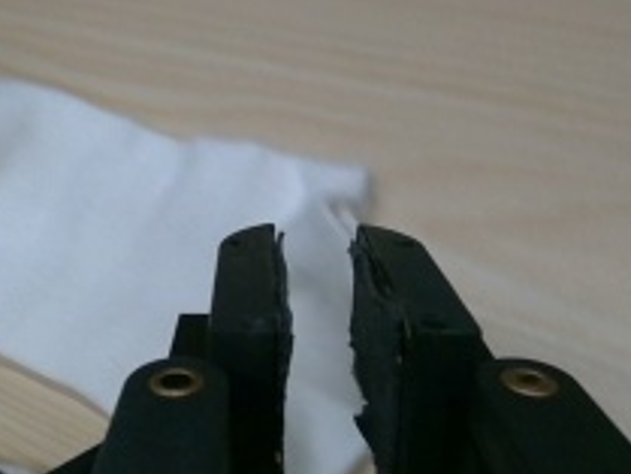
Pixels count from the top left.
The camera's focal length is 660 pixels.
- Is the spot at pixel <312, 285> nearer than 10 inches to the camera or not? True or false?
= True
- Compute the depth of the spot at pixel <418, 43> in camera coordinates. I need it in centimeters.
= 21.4
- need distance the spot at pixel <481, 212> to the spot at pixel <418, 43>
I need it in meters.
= 0.069
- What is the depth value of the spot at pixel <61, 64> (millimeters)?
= 225
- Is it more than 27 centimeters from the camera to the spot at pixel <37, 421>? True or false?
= False
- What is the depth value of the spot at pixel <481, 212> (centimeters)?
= 17.5
